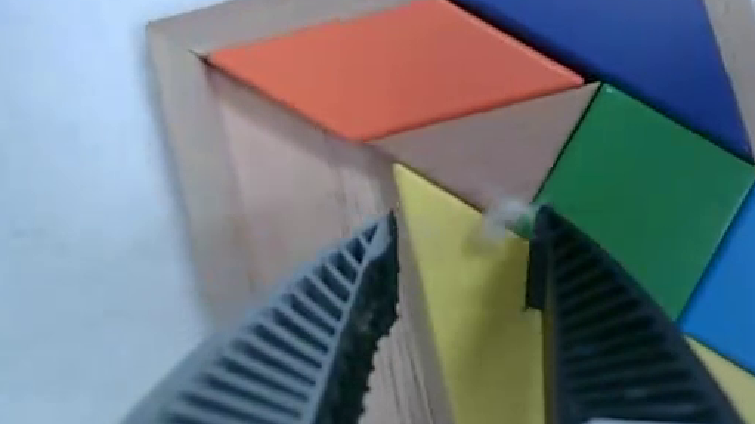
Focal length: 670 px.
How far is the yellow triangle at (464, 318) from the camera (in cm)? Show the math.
Real size ≈ 1.9 cm
Edge pixels: (432, 327), (522, 304)
Apparent size = sqrt((522 - 432)^2 + (327 - 304)^2) = 93 px
Depth = focal length * real size / apparent size = 670 * 1.9 / 93 = 13.7 cm
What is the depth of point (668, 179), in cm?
13.3
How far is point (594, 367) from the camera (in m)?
0.089
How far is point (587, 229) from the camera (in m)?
0.133
